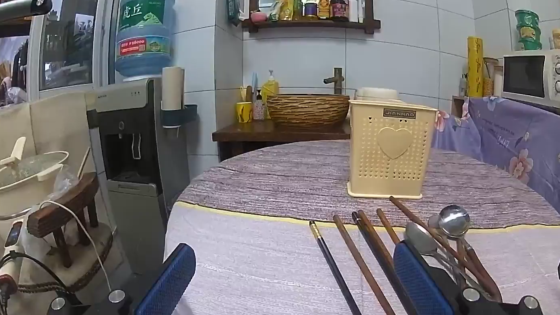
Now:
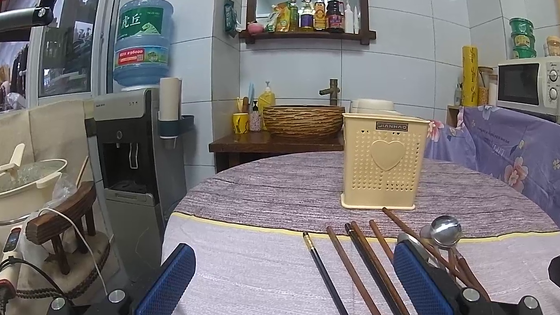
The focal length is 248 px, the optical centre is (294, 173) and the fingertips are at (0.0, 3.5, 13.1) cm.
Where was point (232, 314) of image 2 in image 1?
[237, 306]
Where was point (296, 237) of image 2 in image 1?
[302, 226]
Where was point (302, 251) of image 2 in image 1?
[309, 241]
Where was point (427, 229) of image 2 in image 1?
[435, 219]
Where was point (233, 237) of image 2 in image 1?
[237, 226]
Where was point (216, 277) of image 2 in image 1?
[220, 268]
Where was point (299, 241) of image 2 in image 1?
[305, 230]
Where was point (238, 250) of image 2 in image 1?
[243, 240]
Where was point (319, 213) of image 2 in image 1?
[325, 201]
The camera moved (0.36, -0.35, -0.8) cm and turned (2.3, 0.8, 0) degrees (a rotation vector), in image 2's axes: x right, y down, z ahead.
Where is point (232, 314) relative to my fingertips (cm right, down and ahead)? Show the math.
Match in image 1: (237, 306)
Lens distortion: too large to triangulate
Depth by eye ~ 19.5 cm
Right of the camera ~ -5.6 cm
Down from the camera ~ 12.9 cm
From the fingertips = (right, down, depth) - fingertips = (-5.6, 12.9, 19.5) - (0.0, 3.5, 13.1) = (-5.6, 9.4, 6.4) cm
Between the fingers? no
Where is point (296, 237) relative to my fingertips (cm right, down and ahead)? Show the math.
Match in image 1: (302, 226)
Lens distortion: small
Corrected for the turn = (302, 226) rotated by (-2.3, -0.8, 0) degrees = (299, 236)
Disparity in x = 299 - 296 = 3 px, too small to triangulate
Depth by eye ~ 32.7 cm
Right of the camera ~ 0.3 cm
Down from the camera ~ 8.6 cm
From the fingertips = (right, down, depth) - fingertips = (0.3, 8.6, 32.7) - (0.0, 3.5, 13.1) = (0.3, 5.1, 19.6) cm
Between the fingers? no
